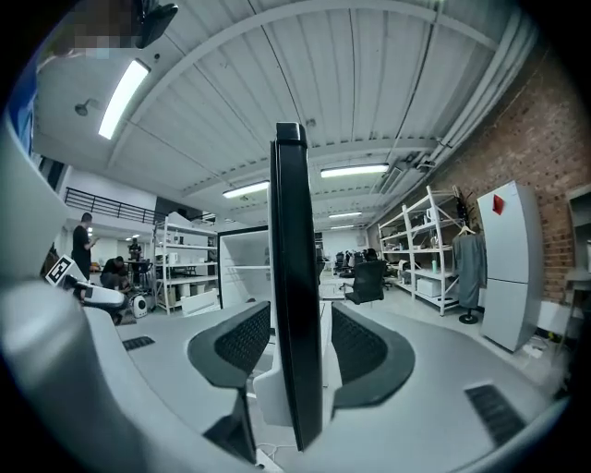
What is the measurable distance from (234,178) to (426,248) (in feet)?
13.734

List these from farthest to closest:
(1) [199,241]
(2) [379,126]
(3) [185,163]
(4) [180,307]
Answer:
1. (1) [199,241]
2. (4) [180,307]
3. (3) [185,163]
4. (2) [379,126]

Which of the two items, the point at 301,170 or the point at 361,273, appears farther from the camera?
the point at 361,273

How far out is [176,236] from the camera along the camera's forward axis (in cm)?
248.8

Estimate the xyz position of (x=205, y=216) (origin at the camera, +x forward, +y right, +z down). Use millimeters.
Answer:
(4491, -3354, -713)

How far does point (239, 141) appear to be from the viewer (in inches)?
72.34

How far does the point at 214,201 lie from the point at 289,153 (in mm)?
4523

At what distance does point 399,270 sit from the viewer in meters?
3.042

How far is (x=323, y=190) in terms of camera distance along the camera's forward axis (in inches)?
149.49

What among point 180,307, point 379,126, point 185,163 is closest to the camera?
point 379,126

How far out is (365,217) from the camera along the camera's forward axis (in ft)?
14.997

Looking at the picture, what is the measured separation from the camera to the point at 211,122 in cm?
136.9

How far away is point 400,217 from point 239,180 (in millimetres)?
3868

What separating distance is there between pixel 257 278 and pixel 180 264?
9.908 feet

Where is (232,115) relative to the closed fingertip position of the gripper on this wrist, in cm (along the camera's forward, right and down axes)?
(123.6, -83.0, -160.0)

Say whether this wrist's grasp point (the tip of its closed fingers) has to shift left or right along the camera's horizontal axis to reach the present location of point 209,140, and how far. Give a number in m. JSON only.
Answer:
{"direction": "left", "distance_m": 1.358}

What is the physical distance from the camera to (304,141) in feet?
0.365

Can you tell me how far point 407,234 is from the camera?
255.3 cm

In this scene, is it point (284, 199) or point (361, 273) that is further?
point (361, 273)

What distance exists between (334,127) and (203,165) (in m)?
2.425

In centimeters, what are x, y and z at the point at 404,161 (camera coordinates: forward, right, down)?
(225.6, 218.7, -155.0)

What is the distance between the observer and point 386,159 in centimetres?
229.2

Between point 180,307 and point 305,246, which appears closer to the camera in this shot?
point 305,246

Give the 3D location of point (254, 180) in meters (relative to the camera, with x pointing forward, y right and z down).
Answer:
(2.857, -0.953, -1.220)

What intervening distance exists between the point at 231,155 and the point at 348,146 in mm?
2011

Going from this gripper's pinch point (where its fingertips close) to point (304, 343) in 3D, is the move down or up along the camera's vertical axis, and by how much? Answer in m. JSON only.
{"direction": "down", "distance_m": 0.031}

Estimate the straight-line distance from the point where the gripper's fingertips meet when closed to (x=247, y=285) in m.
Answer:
0.778
